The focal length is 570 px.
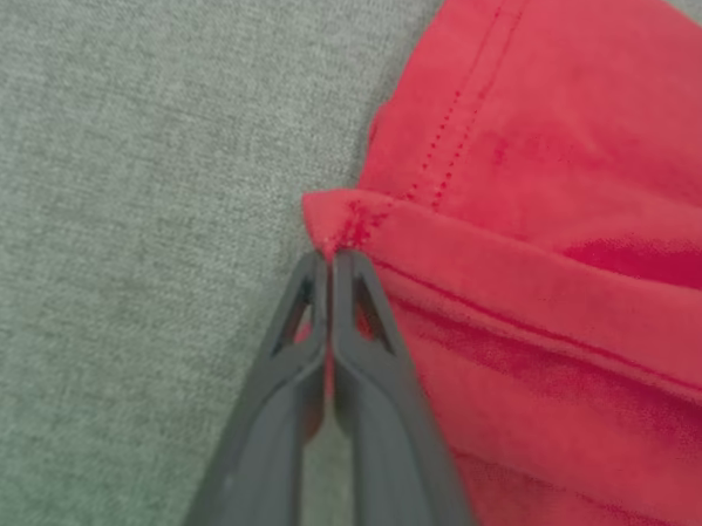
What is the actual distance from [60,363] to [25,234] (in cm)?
2.6

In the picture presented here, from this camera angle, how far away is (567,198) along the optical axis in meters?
0.139

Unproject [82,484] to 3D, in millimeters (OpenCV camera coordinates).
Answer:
(-47, 39, 97)

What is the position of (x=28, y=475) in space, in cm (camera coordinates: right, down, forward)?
(-5.6, 3.7, 9.6)

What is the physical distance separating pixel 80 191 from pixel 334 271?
5.4 centimetres

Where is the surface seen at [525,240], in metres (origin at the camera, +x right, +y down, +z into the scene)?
(0.040, -0.005, 0.131)

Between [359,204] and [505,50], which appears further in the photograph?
[505,50]

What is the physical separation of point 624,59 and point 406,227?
8.8 centimetres

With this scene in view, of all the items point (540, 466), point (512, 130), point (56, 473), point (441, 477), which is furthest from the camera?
point (512, 130)

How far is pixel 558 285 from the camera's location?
123 mm

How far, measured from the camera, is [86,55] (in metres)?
0.119

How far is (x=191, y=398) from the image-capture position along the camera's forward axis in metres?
0.105

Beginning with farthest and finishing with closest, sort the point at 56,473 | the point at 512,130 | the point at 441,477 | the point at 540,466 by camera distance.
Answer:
1. the point at 512,130
2. the point at 540,466
3. the point at 56,473
4. the point at 441,477

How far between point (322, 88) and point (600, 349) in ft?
0.276

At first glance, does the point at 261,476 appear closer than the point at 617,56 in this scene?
Yes

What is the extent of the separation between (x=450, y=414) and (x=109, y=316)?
6.9 cm

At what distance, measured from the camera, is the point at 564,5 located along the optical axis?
159 millimetres

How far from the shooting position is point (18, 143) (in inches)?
4.33

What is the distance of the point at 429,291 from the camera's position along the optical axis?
12.0 centimetres

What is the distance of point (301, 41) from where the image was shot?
134mm

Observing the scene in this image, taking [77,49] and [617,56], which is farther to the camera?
[617,56]

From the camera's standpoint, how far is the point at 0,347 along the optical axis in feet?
0.326
